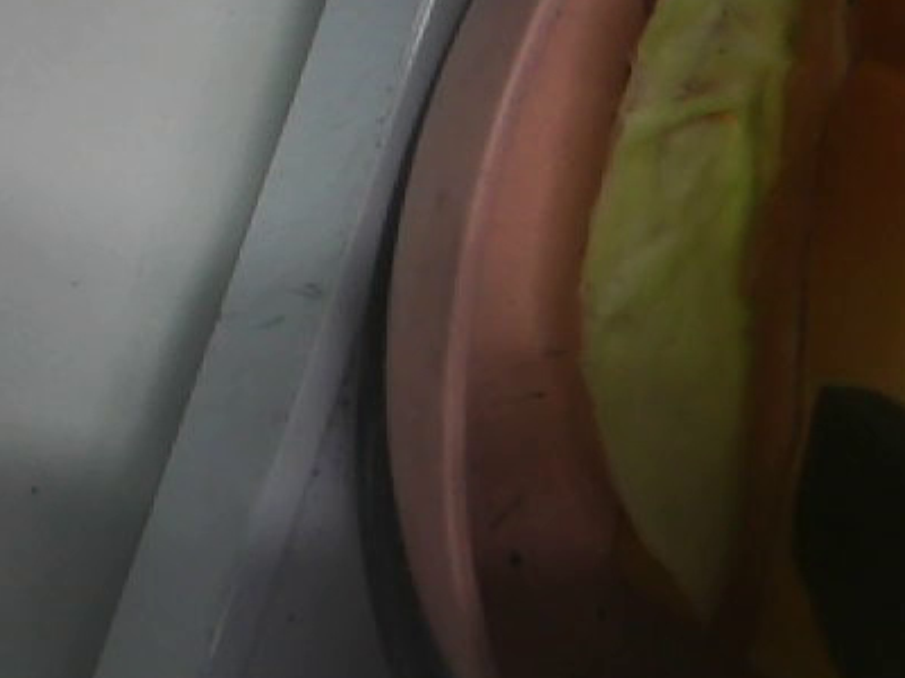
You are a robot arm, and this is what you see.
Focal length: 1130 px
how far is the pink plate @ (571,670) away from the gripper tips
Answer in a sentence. From the fingertips, the distance to the pink plate @ (571,670) comes to 9.7 cm.
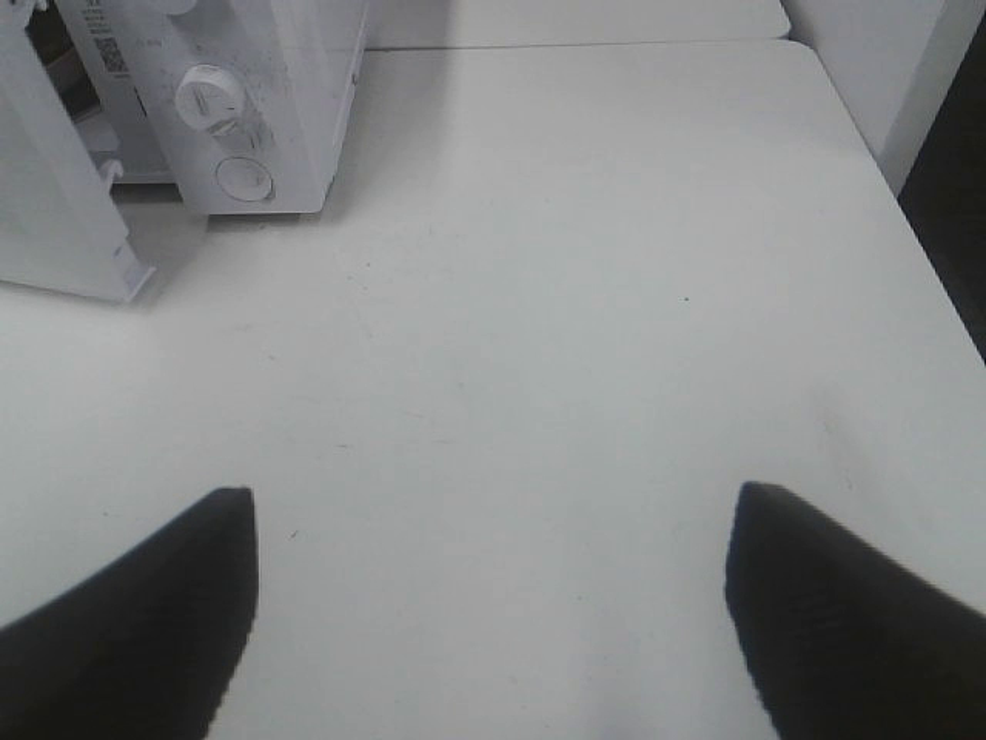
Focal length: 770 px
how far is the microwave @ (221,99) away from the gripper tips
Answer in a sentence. From the fingertips, the distance to the microwave @ (221,99) comes to 39.3 cm.
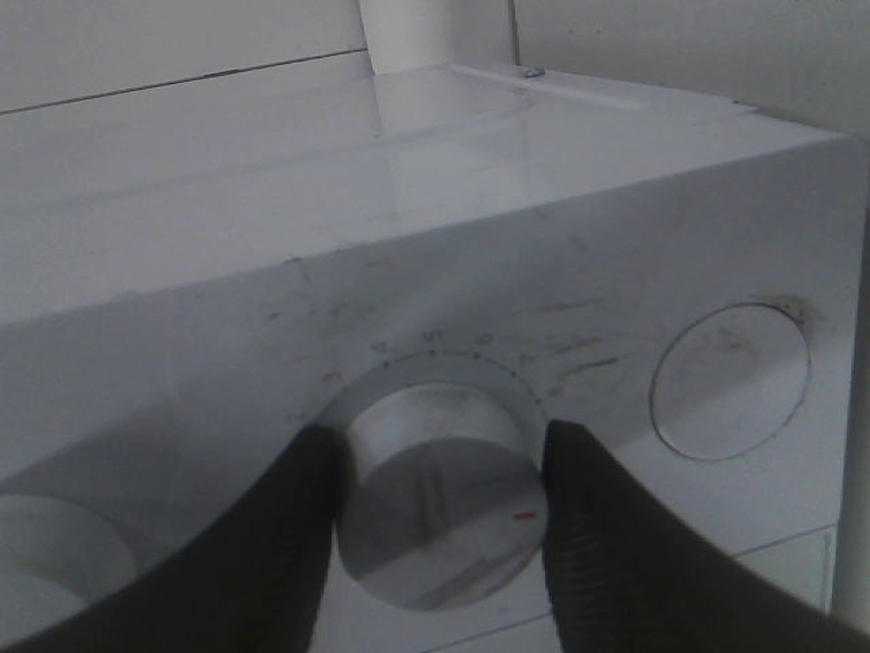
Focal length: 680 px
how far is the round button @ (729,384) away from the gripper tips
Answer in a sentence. From the fingertips, the distance to the round button @ (729,384) comes to 6.2 cm.
